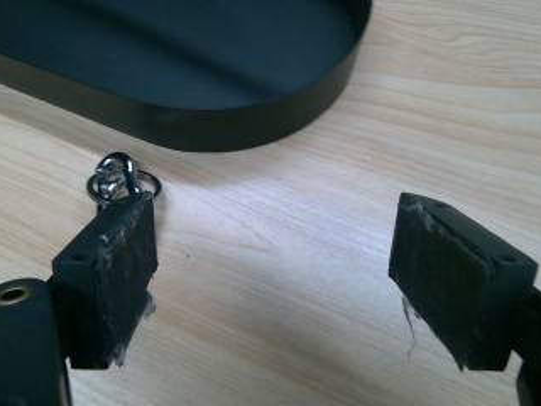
Along the camera's viewing axis, the clip at <117, 180> is 6.0 inches out.
Depth comparison of pixel <443, 34> and pixel <506, 389>: the farther is pixel <443, 34>.
Along the camera's viewing axis, pixel <374, 124> is 7.1 inches out.
